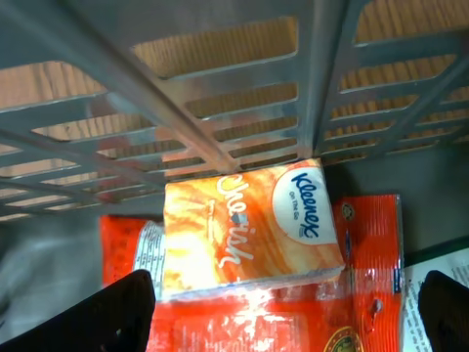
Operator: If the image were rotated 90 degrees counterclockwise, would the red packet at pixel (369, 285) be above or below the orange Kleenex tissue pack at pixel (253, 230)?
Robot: Above
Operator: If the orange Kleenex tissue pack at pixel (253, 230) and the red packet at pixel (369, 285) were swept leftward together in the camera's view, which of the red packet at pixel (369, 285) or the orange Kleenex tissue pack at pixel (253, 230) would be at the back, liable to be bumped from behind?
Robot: The red packet
